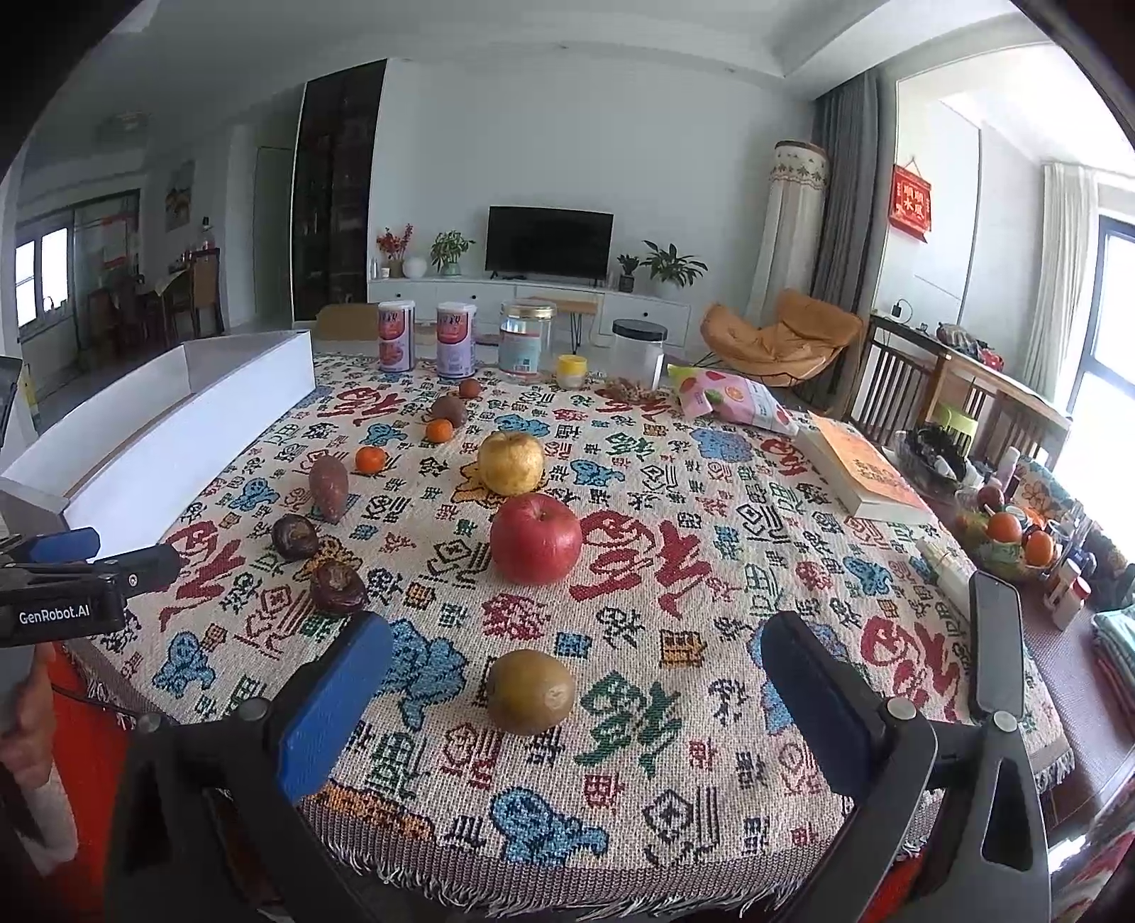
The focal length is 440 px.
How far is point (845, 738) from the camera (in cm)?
6.1
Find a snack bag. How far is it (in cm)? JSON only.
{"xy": [731, 398], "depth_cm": 60.5}
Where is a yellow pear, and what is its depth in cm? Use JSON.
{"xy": [509, 463], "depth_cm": 38.2}
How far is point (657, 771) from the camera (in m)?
0.199
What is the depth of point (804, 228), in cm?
210.5
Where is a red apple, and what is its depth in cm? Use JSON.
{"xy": [534, 538], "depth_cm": 28.7}
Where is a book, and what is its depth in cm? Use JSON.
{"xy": [866, 474], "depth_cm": 46.6}
